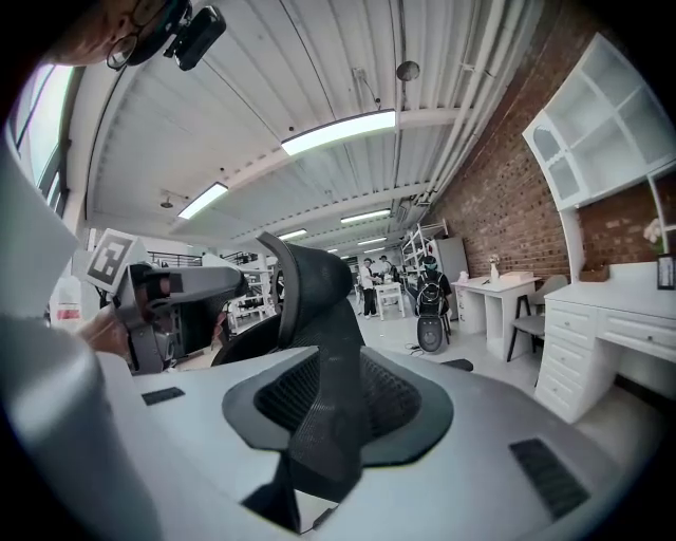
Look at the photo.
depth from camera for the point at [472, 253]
230.6 centimeters

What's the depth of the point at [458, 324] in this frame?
221.9 centimeters

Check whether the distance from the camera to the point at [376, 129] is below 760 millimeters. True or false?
false

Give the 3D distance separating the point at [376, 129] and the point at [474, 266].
263.4 centimeters

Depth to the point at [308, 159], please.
212.0 centimeters

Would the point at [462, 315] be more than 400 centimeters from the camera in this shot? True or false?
false

